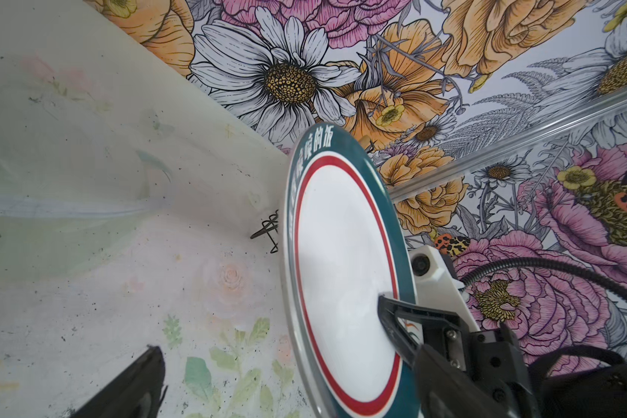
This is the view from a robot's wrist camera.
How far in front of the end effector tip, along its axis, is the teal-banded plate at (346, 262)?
3.6in
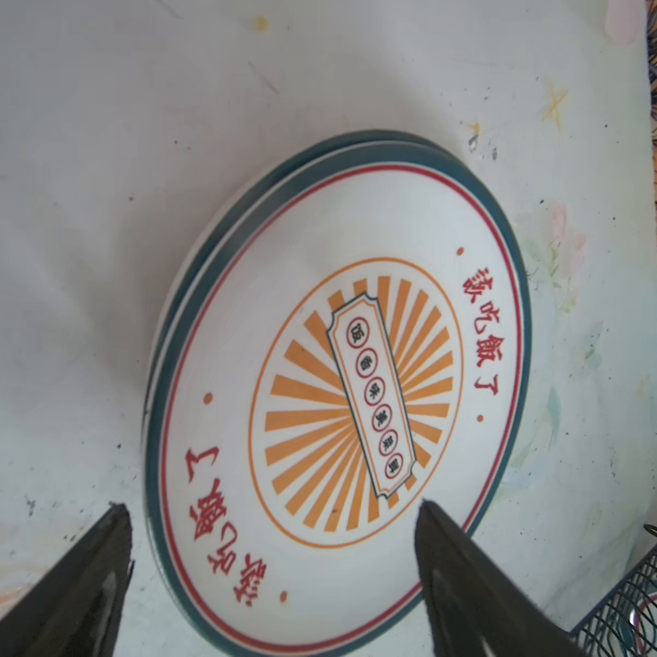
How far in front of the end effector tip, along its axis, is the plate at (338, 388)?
2.1in
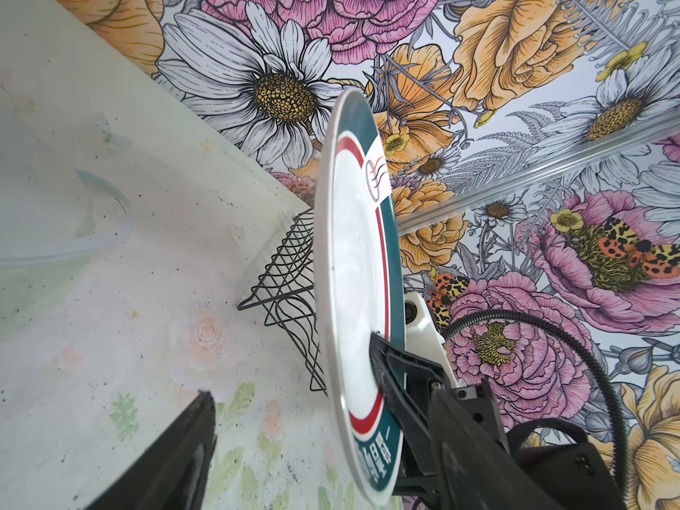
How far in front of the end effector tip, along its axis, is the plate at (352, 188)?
4.6in
